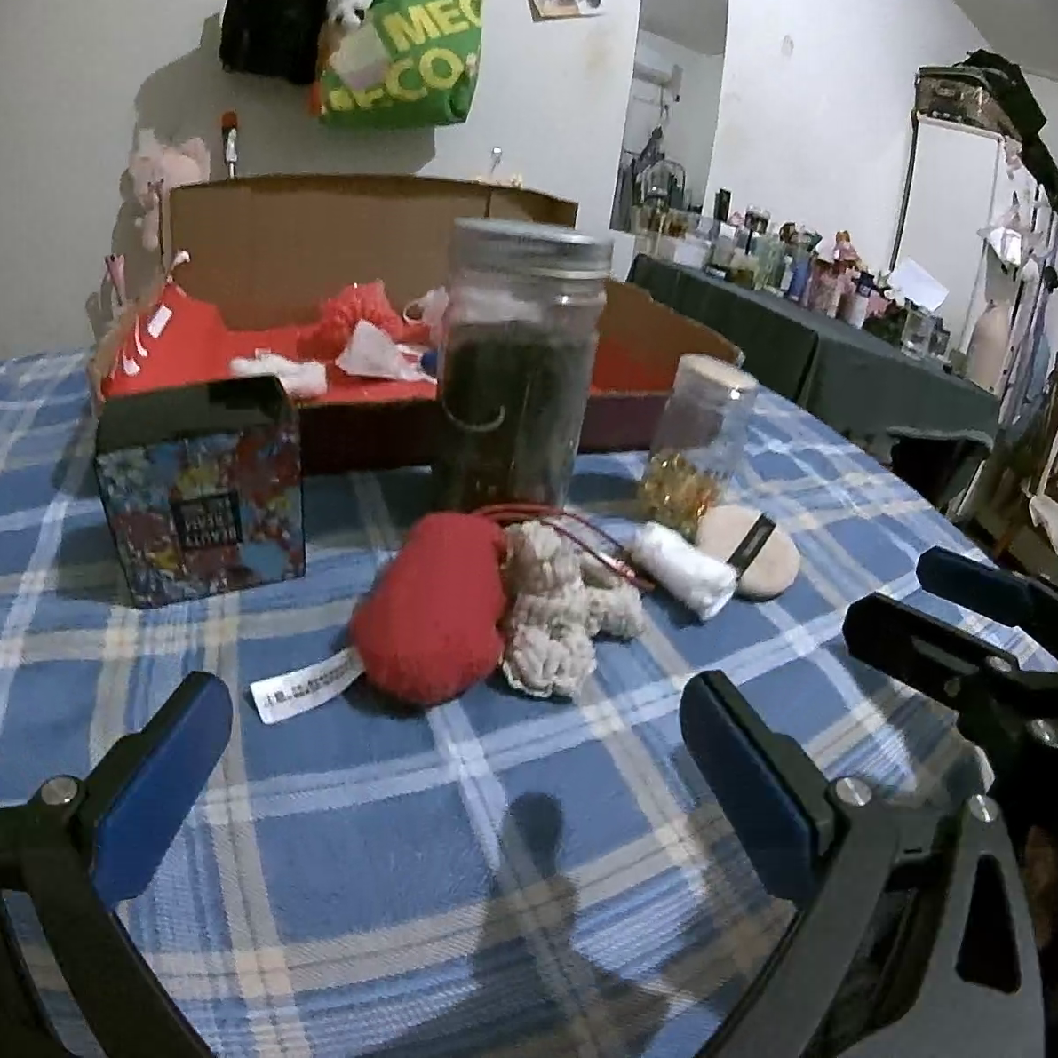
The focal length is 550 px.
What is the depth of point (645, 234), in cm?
126.8
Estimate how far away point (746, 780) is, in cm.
7.5
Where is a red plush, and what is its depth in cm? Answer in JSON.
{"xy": [436, 615], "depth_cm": 15.5}
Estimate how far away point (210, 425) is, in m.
0.152
